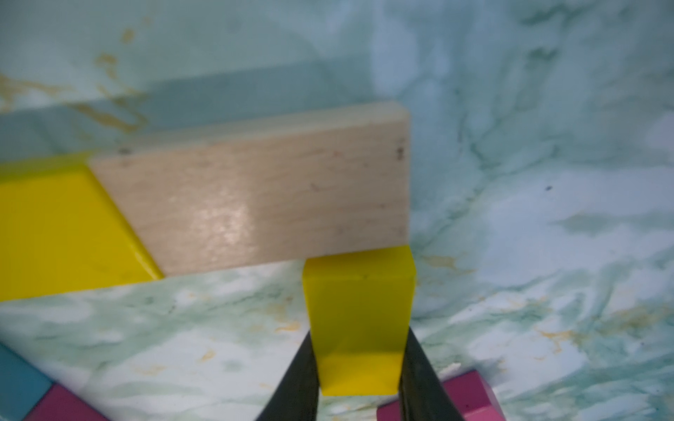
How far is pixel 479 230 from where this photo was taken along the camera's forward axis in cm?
7.6

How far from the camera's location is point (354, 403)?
129 millimetres

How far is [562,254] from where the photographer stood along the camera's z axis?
0.085 metres

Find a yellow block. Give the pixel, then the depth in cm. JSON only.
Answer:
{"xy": [359, 309], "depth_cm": 6.7}

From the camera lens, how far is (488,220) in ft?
0.244

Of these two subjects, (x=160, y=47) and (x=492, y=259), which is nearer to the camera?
(x=160, y=47)

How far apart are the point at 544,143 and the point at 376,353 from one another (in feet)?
0.246

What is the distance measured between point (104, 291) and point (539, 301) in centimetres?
16.1

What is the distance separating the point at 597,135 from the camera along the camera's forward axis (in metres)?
0.064

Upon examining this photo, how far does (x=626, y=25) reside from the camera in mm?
51

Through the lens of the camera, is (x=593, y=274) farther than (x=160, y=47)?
Yes

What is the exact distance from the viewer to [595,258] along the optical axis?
0.285 ft

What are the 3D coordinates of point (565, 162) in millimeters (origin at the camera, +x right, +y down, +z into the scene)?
(61, -11, 67)

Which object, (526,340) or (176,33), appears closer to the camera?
(176,33)

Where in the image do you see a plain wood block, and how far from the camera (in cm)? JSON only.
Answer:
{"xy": [255, 197], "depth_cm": 5.0}

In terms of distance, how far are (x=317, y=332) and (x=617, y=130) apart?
0.099 metres

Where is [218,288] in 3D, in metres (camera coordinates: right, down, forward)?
(-0.045, 0.026, 0.080)

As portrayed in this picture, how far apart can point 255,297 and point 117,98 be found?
64mm

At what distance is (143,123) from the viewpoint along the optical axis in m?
0.053
